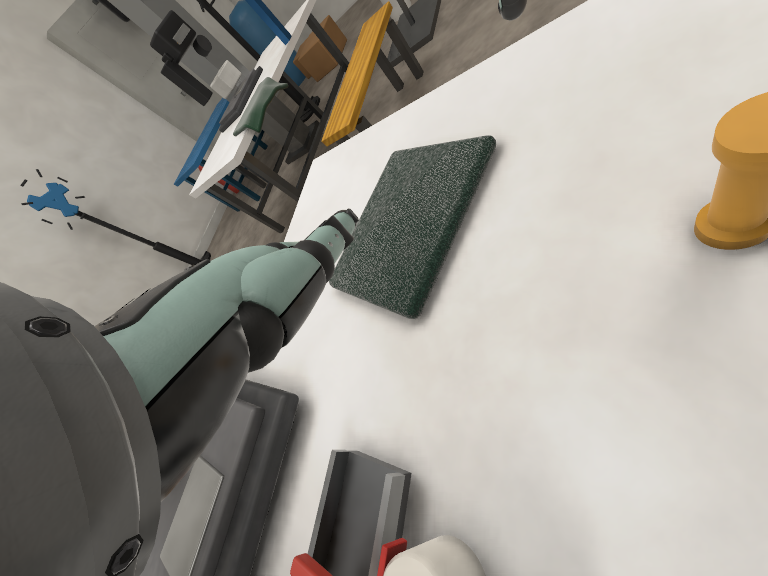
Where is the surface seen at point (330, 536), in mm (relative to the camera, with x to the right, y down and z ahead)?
(-71, 331, 389)

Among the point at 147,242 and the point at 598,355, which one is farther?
the point at 147,242

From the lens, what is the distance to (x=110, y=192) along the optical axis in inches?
145.12

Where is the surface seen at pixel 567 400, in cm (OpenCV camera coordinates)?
(19.2, 11.8, 30.5)

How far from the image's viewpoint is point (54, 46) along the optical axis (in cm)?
340.2

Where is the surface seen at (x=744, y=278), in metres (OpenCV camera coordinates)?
(0.321, -0.008, 0.259)

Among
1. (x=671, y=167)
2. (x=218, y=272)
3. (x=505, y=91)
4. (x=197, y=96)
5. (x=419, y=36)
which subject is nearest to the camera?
(x=218, y=272)

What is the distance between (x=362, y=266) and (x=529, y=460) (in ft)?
1.273

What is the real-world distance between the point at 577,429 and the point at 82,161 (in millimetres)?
5269

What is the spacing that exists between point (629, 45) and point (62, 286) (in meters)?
4.959

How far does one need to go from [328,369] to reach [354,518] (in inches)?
9.25

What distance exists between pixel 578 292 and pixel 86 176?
16.937 feet

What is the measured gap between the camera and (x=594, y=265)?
33.8 cm

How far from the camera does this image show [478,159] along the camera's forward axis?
18.86 inches

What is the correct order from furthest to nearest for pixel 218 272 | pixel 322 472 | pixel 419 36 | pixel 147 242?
pixel 147 242, pixel 419 36, pixel 322 472, pixel 218 272

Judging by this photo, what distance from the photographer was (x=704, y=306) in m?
0.268

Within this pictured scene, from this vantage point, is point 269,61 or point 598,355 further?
point 269,61

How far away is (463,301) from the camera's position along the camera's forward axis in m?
0.427

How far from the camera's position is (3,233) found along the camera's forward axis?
3.031 metres

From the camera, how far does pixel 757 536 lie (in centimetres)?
20.7

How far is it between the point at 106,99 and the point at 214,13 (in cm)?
196.9

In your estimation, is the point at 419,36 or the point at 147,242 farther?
the point at 147,242

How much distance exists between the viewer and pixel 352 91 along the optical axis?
1844 millimetres
